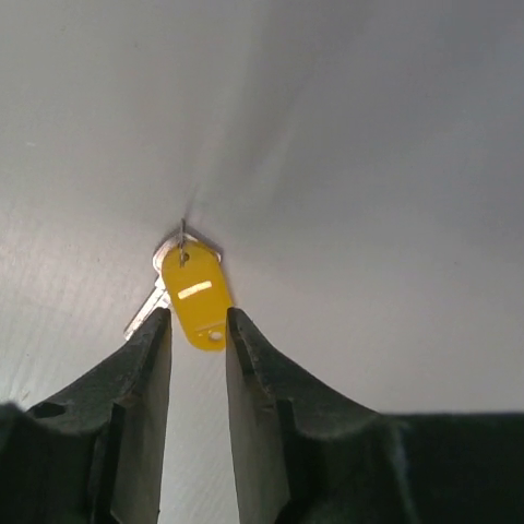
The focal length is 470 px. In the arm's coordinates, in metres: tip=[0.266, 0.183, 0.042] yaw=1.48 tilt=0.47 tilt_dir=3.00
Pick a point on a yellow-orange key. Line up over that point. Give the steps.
Yellow-orange key: pixel (190, 272)
Spot straight below the gripper: (195, 276)
Error right in the picture ≈ -0.002 m
Error up in the picture ≈ 0.001 m
Picture right, in the arm's axes = (cos(yaw), sin(yaw)) = (cos(1.48), sin(1.48)) = (0.091, 0.996)
Picture up, in the arm's axes = (-sin(yaw), cos(yaw)) = (-0.996, 0.091)
Move = error right × picture right + error up × picture up = -0.002 × (0.091, 0.996) + 0.001 × (-0.996, 0.091) = (-0.001, -0.002) m
Target = tip + move = (0.266, 0.183) + (-0.001, -0.002) = (0.265, 0.181) m
Length of the move = √((-0.001)² + (-0.002)²) = 0.002 m
Lined up before moving (within 0.02 m)? 0.002 < 0.02, so yes
